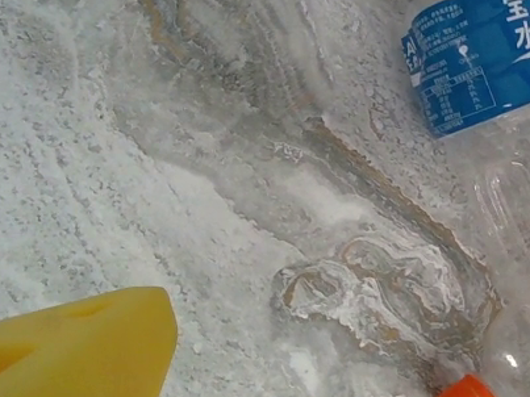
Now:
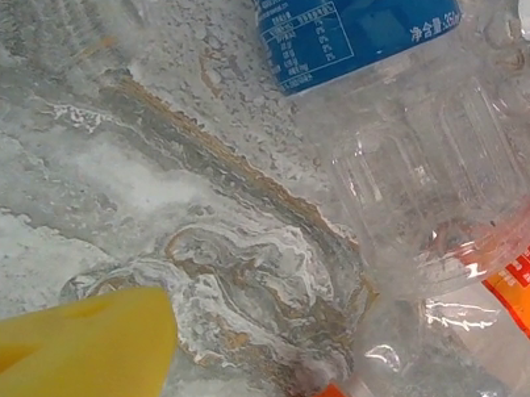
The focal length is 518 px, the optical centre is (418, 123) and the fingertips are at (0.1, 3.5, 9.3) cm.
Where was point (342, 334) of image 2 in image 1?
[471, 341]
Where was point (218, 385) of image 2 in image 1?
[376, 369]
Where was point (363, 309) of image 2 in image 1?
[488, 321]
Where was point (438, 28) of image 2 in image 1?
out of view
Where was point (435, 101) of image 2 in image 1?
out of view
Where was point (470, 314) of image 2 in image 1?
out of view
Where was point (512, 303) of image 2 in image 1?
out of view
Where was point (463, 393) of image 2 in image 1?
out of view
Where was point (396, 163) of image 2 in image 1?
[524, 191]
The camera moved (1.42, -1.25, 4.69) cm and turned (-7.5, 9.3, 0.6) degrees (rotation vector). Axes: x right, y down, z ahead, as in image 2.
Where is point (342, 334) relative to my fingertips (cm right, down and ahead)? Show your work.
Match in image 1: (471, 341)
Lens distortion: small
Without the rotation = (471, 341) rotated by (7.5, -9.3, -0.6) degrees = (388, 264)
Parallax in y = 264 - 334 = -70 px
Pixels from centre = 264 - 123 = 141 px
Depth = (focal length × move down - pixels from centre × move ahead) / parallax = (518 × (-1.25) - 141 × 4.69) / (-70) = (-647.5 - 661.29) / (-70) = -1308.79 / (-70) = 18.7 cm
Right of the camera = (x - centre x) × depth / focal length = (342 - 418) × 18.7 / 518 = -2.7 cm
Down from the camera = (y - centre y) × depth / focal length = (334 - 123) × 18.7 / 518 = 7.6 cm
From the fingertips = (right, down, depth) - fingertips = (-2.7, 7.6, 18.7) - (0.1, 3.5, 9.3) = (-2.8, 4.1, 9.4) cm
Is that point where the fingertips would close? no
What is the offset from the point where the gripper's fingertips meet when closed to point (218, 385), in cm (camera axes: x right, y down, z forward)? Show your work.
Match in image 1: (376, 369)
Lens distortion: small
Without the rotation = (376, 369) rotated by (7.5, -9.3, -0.6) degrees = (296, 296)
Parallax in y = 296 - 385 = -89 px
Pixels from centre = 296 - 123 = 173 px
Depth = (focal length × move down - pixels from centre × move ahead) / parallax = (518 × (-1.25) - 173 × 4.69) / (-89) = (-647.5 - 811.37) / (-89) = -1458.87 / (-89) = 16.4 cm
Right of the camera = (x - centre x) × depth / focal length = (218 - 418) × 16.4 / 518 = -6.3 cm
Down from the camera = (y - centre y) × depth / focal length = (385 - 123) × 16.4 / 518 = 8.3 cm
From the fingertips = (right, down, depth) - fingertips = (-6.3, 8.3, 16.4) - (0.1, 3.5, 9.3) = (-6.4, 4.8, 7.1) cm
Is that point where the fingertips would close? no
